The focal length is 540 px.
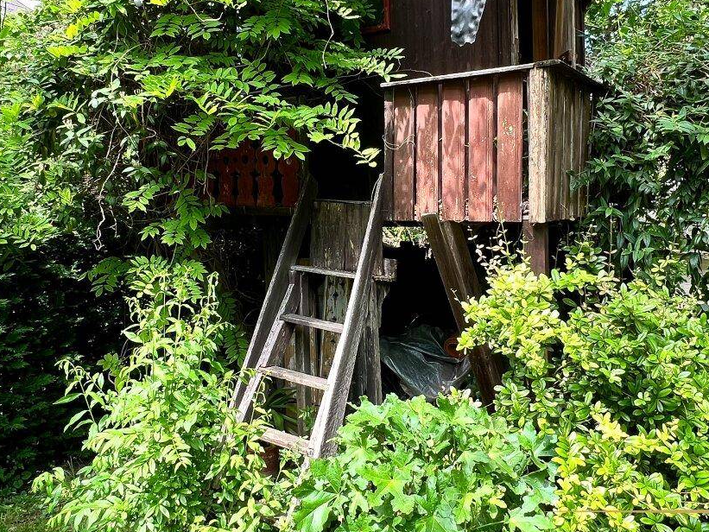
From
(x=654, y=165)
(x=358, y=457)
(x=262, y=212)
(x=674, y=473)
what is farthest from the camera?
(x=262, y=212)

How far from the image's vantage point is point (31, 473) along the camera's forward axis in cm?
460

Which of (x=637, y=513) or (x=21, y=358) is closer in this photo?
(x=637, y=513)

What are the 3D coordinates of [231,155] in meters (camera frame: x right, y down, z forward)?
(-0.98, -0.91, 4.28)

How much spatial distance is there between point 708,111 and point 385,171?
2.08 meters

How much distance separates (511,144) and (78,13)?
276 centimetres

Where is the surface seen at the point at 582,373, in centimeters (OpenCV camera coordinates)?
(119, 55, 281)

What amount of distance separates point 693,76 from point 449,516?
10.5 ft

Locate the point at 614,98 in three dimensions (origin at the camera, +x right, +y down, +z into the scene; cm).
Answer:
(183, -118, 358)

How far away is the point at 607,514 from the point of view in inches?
90.4

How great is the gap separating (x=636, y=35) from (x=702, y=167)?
1397mm

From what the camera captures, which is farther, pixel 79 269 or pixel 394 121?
pixel 79 269

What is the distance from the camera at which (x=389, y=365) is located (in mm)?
4421

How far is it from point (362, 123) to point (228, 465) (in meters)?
2.95

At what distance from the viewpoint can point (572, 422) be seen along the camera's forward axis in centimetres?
274

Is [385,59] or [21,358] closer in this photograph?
[385,59]

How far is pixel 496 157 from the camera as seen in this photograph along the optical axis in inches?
121

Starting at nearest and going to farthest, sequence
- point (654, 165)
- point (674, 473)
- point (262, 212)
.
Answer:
1. point (674, 473)
2. point (654, 165)
3. point (262, 212)

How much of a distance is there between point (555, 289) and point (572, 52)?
215cm

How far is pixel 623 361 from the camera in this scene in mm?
2669

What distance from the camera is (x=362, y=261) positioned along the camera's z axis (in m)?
3.53

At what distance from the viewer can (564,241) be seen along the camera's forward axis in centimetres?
366

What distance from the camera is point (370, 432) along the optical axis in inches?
95.5
